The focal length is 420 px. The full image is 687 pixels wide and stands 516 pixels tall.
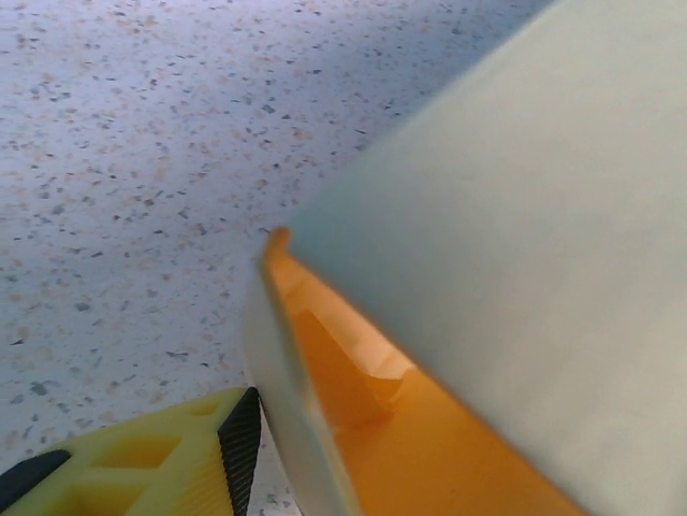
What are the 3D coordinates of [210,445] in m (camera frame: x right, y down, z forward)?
(-0.021, 0.029, 0.065)

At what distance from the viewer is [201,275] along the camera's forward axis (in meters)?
0.144

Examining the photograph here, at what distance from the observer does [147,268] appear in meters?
0.141

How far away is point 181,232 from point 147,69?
0.069m

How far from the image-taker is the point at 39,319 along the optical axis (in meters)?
0.130

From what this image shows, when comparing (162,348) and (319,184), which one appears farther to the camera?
(319,184)

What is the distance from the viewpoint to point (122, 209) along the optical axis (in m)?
0.145

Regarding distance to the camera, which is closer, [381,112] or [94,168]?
[94,168]

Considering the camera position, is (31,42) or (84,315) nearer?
(84,315)

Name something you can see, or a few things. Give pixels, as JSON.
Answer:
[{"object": "upright box wall", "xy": [282, 376]}]

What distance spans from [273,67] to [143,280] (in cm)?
10.0

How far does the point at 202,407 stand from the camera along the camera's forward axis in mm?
79

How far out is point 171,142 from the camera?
0.509 ft

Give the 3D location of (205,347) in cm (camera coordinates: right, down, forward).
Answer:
(-4.5, 3.0, 13.7)

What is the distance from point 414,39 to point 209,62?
0.303ft

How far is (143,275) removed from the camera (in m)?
0.140

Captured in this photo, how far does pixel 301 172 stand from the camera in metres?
0.162

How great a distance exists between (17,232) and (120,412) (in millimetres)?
69
